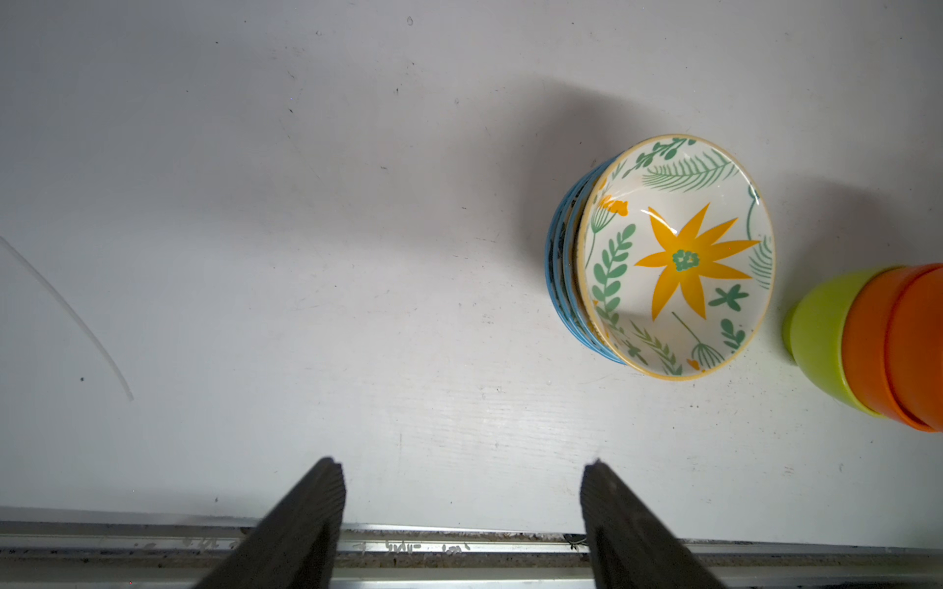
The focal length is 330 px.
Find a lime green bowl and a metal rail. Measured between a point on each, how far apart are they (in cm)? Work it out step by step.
Lime green bowl: pixel (821, 336), depth ≈ 25.5 cm
Metal rail: pixel (458, 550), depth ≈ 26.2 cm
Offset across the image ≈ 32.3 cm
Depth offset = 26.2 - 25.5 = 0.7 cm
Distance = sqrt(offset across the image^2 + depth offset^2) = sqrt(32.3^2 + 0.7^2) = 32.3 cm
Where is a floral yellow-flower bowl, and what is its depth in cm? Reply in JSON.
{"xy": [678, 255], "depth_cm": 22.0}
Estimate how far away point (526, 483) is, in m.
0.264
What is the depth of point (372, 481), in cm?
24.3
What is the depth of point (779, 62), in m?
0.291
